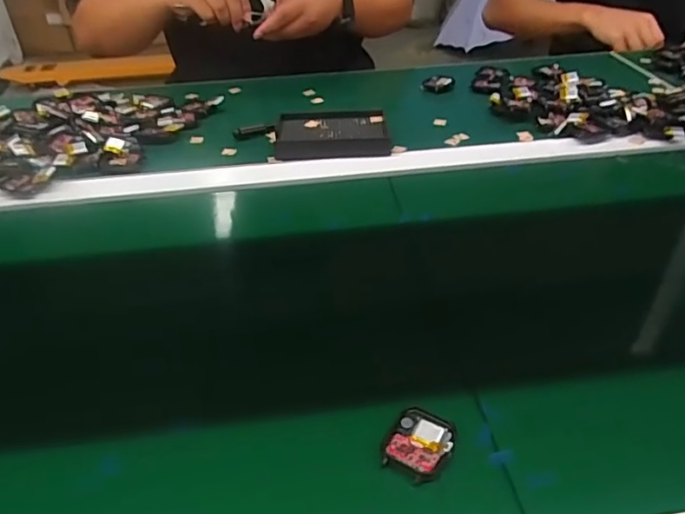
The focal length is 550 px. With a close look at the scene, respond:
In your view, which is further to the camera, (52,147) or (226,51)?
(226,51)

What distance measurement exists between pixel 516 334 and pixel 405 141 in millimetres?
530

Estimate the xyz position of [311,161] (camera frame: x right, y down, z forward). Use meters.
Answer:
(-0.036, -0.110, 0.639)

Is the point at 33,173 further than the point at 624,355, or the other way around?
the point at 624,355

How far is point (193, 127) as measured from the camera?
71.4 centimetres

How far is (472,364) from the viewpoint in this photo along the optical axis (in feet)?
3.488

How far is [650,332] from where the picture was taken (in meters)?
0.898

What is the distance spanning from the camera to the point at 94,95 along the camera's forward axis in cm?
75.2

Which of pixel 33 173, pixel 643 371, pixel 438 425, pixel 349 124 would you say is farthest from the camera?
pixel 643 371

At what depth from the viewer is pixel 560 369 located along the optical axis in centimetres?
101.6

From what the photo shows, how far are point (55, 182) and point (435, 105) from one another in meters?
0.494

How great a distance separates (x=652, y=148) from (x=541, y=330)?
45.4 cm

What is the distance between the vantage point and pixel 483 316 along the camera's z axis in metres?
1.057

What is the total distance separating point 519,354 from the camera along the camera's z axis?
1043 millimetres

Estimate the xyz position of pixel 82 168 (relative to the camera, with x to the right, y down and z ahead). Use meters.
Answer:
(-0.290, -0.098, 0.615)

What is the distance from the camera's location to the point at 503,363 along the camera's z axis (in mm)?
1053

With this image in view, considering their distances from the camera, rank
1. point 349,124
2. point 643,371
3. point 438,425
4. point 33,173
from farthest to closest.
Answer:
point 643,371 → point 349,124 → point 33,173 → point 438,425

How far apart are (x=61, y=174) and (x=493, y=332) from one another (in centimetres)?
78.5

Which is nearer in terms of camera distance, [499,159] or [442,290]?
[499,159]

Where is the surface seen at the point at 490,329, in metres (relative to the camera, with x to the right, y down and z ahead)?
(0.284, 0.139, 1.056)

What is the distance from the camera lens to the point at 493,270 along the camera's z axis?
3.427 ft

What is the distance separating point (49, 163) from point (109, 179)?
7.1cm

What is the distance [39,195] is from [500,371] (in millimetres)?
831
